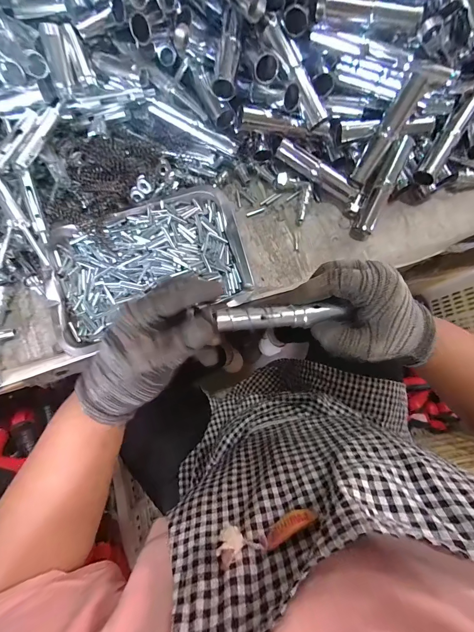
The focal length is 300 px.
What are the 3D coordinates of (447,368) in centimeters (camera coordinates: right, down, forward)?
(21.2, 5.3, 30.7)

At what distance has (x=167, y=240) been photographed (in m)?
0.394

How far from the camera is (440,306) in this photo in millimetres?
915

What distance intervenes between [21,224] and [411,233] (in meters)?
0.518

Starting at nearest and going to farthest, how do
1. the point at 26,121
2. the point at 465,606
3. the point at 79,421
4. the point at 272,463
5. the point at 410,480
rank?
the point at 465,606 → the point at 410,480 → the point at 79,421 → the point at 272,463 → the point at 26,121

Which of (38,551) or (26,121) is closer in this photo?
(38,551)

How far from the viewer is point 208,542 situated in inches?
8.92

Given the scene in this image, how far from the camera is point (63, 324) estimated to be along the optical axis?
1.279 ft

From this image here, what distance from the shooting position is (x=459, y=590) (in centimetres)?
15.7

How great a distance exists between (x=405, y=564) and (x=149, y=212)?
42.1cm

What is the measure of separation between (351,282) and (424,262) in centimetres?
79.7

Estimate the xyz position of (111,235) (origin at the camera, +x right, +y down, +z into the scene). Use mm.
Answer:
(-168, -108, 408)

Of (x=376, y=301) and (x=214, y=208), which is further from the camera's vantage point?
(x=214, y=208)

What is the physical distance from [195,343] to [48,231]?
0.974 feet

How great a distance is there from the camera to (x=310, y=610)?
0.524ft

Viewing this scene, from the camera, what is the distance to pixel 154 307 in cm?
24.5

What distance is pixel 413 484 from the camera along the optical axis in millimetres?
226

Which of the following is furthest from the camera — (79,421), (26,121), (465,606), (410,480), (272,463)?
(26,121)

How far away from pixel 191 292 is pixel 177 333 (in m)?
0.036

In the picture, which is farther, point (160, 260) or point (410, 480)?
point (160, 260)

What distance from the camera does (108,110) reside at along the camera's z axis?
0.414 metres

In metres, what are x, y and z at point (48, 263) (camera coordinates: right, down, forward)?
(-0.242, -0.068, 0.391)

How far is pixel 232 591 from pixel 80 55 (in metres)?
0.570
